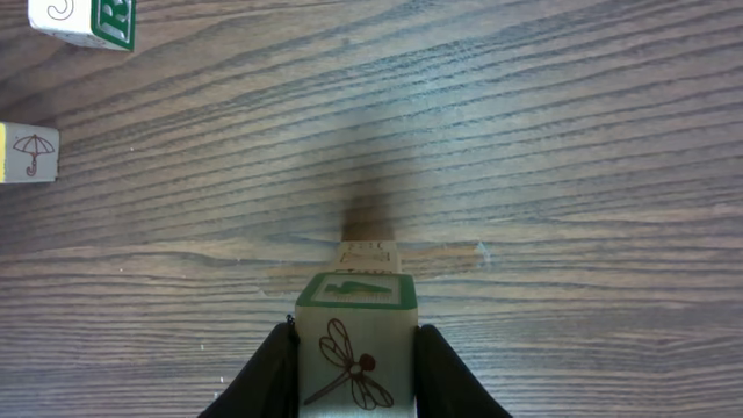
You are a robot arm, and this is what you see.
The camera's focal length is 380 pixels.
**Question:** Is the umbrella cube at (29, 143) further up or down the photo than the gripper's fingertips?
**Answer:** Up.

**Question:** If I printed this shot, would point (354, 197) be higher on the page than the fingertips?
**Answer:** Yes.

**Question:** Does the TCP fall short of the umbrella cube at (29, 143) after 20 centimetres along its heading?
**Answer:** No.

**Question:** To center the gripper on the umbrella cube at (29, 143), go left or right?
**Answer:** left

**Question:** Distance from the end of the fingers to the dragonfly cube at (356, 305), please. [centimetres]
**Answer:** 1.5

